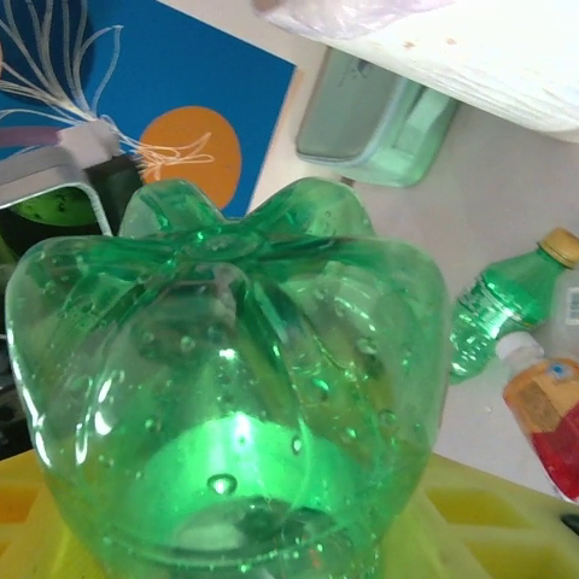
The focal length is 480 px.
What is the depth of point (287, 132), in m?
0.739
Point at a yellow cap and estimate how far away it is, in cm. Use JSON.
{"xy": [561, 244], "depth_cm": 35.9}
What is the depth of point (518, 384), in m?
0.346
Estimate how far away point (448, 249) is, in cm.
51.9
